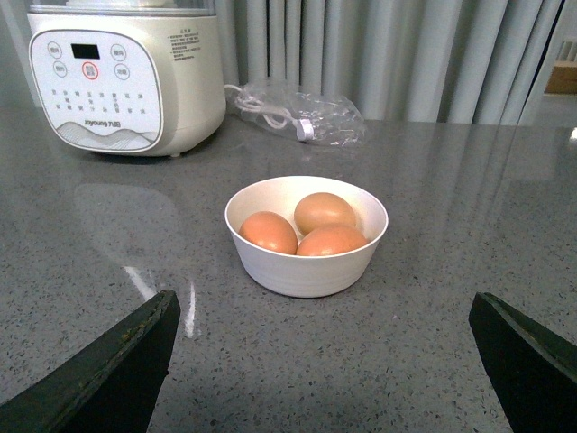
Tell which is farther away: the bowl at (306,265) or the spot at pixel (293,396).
the bowl at (306,265)
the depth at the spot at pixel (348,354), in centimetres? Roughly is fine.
approx. 21 centimetres
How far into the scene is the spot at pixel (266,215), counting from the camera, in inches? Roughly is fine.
approx. 11 inches
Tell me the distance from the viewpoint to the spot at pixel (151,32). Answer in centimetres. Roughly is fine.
approx. 38 centimetres
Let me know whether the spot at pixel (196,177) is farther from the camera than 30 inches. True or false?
false
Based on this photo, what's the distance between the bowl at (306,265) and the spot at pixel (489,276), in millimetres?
approx. 158 millimetres
